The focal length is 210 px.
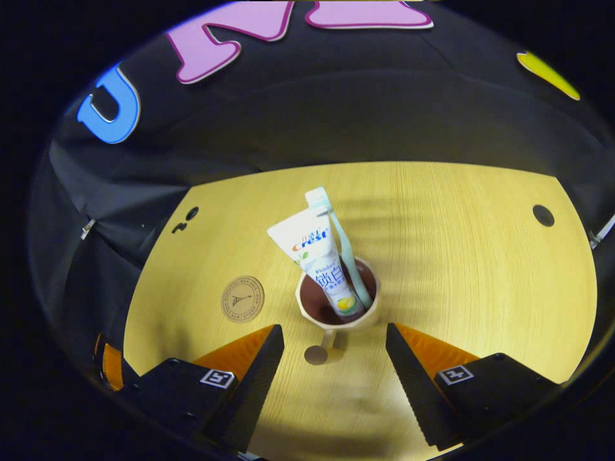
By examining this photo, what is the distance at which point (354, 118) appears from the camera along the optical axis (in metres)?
0.278

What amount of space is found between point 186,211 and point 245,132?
15.56 inches

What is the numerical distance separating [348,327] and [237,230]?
13.54 inches

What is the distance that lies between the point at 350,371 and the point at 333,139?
0.414m

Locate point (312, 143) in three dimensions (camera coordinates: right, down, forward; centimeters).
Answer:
(0.5, -18.9, 36.0)

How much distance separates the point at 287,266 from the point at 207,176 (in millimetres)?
436

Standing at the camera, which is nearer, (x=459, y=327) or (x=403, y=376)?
(x=403, y=376)

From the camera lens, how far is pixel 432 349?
0.269 ft

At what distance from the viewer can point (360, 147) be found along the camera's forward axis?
0.348 m

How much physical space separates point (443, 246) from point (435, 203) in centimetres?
9.4

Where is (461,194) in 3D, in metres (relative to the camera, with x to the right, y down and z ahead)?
(0.268, -0.075, 0.283)

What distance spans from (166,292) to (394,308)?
1.650ft

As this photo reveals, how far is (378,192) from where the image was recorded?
13.95 inches

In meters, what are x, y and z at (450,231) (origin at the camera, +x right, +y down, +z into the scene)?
(0.215, 0.000, 0.256)

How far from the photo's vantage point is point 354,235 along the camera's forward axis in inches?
12.55

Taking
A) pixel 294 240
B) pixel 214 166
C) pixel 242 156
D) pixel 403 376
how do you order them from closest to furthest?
pixel 403 376
pixel 294 240
pixel 242 156
pixel 214 166

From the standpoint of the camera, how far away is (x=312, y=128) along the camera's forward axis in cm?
32.0

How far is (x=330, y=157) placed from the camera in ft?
1.305

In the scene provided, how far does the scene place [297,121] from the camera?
306mm

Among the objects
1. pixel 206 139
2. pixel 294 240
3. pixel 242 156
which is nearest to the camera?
pixel 294 240

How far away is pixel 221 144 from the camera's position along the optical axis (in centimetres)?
39.1

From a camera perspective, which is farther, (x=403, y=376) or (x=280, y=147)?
(x=280, y=147)

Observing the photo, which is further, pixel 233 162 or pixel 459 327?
pixel 233 162
